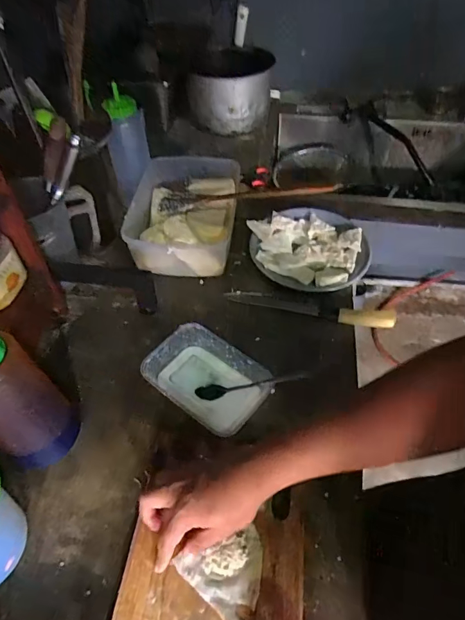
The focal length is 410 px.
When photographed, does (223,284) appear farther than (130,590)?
Yes

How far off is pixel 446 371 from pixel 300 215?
0.517 metres

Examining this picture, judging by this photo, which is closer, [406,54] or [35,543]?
[35,543]

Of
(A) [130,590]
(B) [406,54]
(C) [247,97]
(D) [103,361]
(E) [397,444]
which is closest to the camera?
(E) [397,444]

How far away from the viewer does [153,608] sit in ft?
1.391

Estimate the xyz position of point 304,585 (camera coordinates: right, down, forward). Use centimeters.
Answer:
(7.8, 30.0, 45.0)

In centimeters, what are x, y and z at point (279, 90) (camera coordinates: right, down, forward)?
(13.6, -63.2, 118.5)

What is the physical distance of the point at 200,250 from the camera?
690 millimetres

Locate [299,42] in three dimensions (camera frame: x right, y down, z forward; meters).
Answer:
(0.185, -0.736, 1.135)

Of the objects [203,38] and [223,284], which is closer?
[223,284]

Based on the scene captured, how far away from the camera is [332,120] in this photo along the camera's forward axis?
45.59 inches

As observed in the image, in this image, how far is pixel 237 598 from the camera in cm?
43.1

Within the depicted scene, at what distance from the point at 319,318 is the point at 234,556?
1.263ft

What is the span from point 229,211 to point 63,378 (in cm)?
41.2

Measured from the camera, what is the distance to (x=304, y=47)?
3.783ft

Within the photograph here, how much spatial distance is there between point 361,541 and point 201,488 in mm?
209

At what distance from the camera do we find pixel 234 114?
1014 mm

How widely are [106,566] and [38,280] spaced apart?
398 millimetres

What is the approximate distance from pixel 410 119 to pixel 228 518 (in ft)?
3.806

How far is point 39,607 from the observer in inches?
17.31

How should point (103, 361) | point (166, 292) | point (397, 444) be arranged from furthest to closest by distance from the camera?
point (166, 292), point (103, 361), point (397, 444)

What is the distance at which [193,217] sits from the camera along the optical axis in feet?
2.594

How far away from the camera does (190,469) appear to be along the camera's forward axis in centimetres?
51.7
